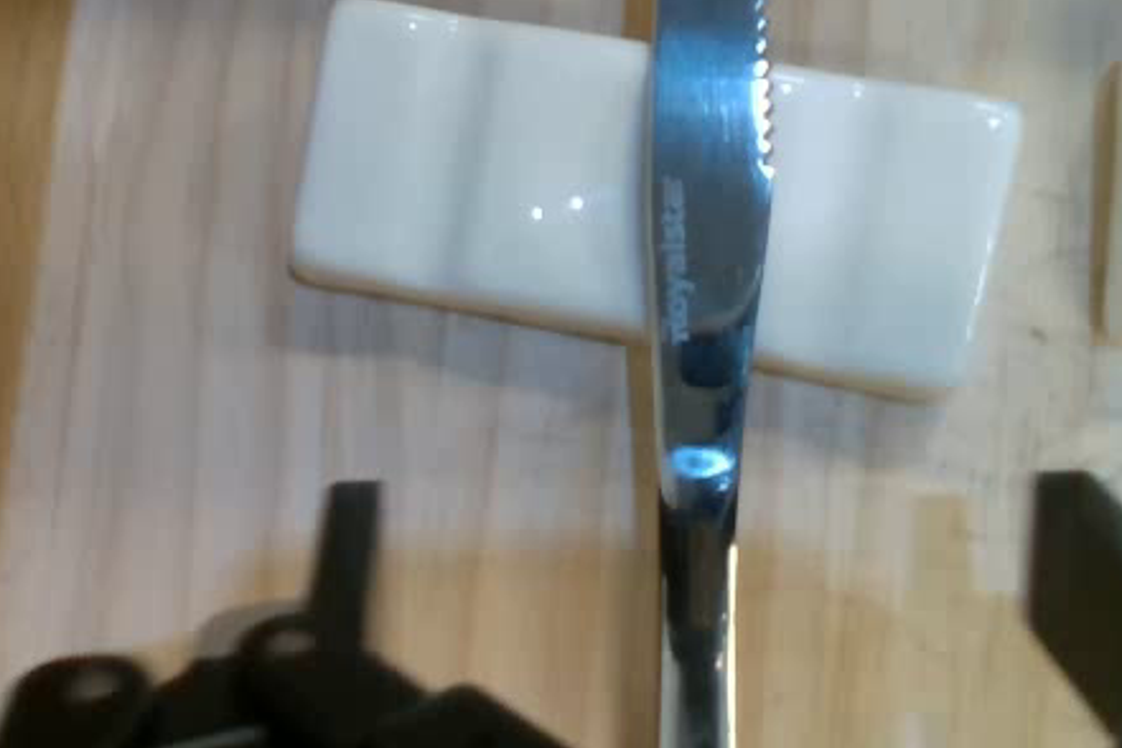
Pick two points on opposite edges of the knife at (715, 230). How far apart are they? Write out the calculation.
True size ≈ 1.7 cm
Opposite edges: (652, 229), (766, 231)
Size in pixels = √((766 − 652)² + (231 − 229)²) = 114 px
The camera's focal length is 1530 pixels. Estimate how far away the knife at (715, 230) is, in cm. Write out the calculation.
Depth = focal length × true size ÷ size in pixels = 1530 × 1.7 ÷ 114 = 22.8 cm
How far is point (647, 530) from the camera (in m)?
0.24
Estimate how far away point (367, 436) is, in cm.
25.3
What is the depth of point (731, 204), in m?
0.23
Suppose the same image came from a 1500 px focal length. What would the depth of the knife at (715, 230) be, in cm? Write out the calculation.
Depth = focal length × true size ÷ size in pixels = 1500 × 1.7 ÷ 114 = 22.4 cm
